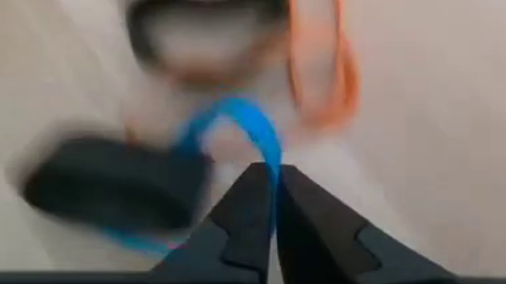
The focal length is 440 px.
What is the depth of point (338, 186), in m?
0.133
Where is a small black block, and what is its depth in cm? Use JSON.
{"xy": [105, 183], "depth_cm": 12.1}
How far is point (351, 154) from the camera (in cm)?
13.5
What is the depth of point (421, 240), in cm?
12.8
